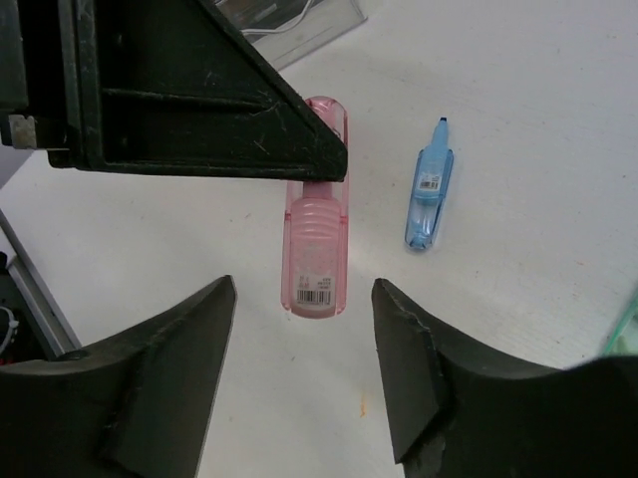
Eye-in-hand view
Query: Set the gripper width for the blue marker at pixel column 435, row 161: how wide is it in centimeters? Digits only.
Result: 2.5
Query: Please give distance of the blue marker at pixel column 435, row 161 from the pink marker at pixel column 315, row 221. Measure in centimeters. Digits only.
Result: 18.6
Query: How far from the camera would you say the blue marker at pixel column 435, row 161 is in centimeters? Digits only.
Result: 29.8
